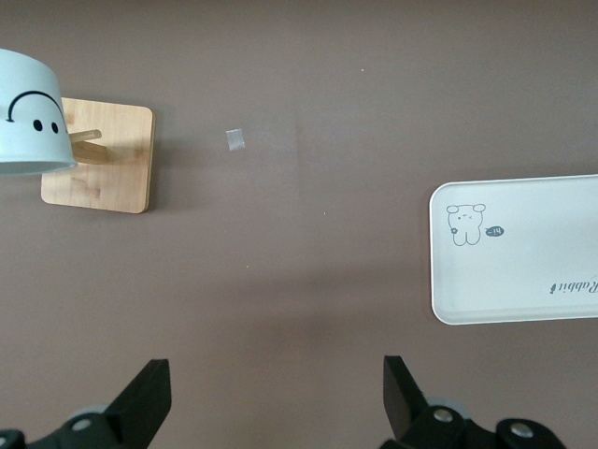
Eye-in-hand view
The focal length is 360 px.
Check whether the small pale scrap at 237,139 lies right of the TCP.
Nope.
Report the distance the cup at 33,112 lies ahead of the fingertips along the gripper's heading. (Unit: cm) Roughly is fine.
13
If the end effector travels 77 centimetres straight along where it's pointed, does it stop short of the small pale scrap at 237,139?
Nope.
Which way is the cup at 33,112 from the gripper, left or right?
left
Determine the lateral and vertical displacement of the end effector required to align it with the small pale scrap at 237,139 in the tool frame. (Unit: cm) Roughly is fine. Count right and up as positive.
-9, 16
